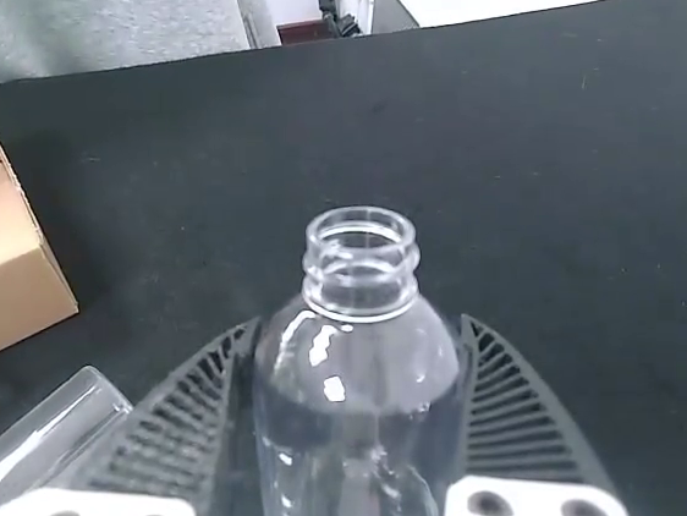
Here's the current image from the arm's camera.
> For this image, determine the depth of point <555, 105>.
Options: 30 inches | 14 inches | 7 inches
14 inches
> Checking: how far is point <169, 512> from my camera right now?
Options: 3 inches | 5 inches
3 inches
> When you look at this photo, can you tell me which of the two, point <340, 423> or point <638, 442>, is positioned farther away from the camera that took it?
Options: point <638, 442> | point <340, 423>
point <638, 442>
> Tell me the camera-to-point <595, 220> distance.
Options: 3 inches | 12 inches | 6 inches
12 inches
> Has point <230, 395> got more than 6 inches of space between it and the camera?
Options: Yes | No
No
